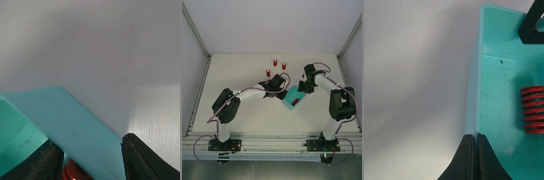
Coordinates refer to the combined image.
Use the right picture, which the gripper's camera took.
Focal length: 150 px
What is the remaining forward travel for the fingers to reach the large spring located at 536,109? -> The large spring located at 536,109 is 2.2 inches ahead.
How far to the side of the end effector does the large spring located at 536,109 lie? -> 2.5 inches right or so.
